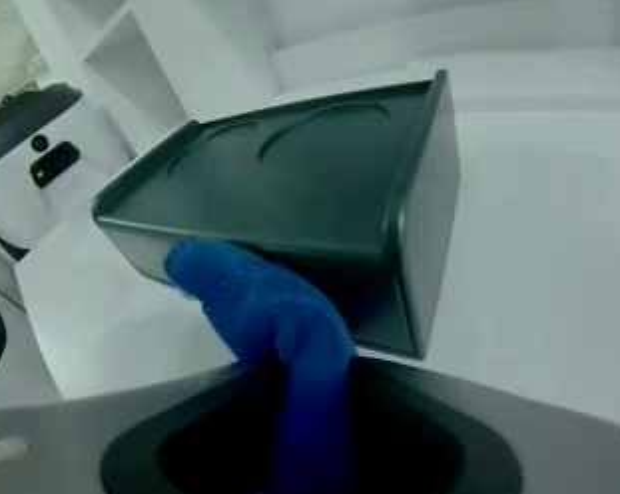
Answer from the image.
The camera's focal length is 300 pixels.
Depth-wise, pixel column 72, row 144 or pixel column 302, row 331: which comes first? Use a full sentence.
Between pixel column 72, row 144 and pixel column 302, row 331, the one closer to the camera is pixel column 302, row 331.
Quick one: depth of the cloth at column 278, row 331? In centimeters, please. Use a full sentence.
The cloth at column 278, row 331 lies at roughly 10.5 cm from the camera.
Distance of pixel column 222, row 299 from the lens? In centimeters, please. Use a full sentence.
The distance between the lens and pixel column 222, row 299 is 11.0 cm.
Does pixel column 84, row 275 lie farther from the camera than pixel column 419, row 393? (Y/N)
Y.
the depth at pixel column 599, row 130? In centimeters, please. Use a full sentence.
The estimated depth of pixel column 599, row 130 from the camera is 17.7 cm.
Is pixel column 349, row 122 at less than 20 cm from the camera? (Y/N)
Y.
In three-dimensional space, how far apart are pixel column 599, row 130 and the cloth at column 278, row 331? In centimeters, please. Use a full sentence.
The 3D distance between pixel column 599, row 130 and the cloth at column 278, row 331 comes to 28.7 cm.
